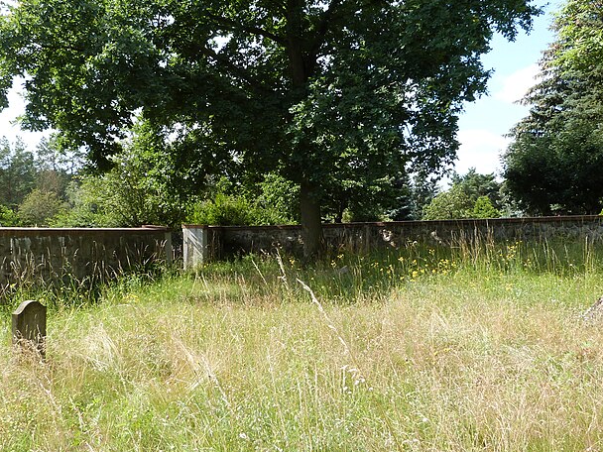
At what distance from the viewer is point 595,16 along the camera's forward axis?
10.3 meters

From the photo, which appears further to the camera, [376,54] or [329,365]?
[376,54]

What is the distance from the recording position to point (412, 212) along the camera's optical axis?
28933mm

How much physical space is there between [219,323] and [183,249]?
29.2ft

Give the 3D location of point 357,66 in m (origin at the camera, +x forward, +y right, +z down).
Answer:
(8.55, 1.10, -3.15)

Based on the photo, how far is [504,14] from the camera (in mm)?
8199

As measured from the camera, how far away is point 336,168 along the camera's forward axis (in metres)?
9.47

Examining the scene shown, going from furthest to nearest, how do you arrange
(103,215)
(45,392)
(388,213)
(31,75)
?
(388,213), (103,215), (31,75), (45,392)

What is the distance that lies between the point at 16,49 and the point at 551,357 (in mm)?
9329

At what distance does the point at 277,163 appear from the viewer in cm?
985

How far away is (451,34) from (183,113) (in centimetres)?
566

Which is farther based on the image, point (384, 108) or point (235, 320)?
point (384, 108)

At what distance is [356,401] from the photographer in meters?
2.68

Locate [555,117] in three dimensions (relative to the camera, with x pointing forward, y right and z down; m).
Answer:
(22.76, 12.94, -5.56)

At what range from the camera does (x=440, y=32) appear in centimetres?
764

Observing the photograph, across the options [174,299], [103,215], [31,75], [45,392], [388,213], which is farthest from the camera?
[388,213]

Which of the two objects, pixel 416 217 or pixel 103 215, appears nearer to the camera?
pixel 103 215

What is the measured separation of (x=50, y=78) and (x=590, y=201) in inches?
719

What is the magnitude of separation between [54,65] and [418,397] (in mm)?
8770

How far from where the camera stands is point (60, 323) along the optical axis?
15.4 feet

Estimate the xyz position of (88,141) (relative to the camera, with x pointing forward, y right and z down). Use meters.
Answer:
(9.15, -4.62, -1.84)

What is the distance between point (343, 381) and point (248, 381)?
78cm

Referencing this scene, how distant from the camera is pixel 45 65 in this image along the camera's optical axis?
316 inches
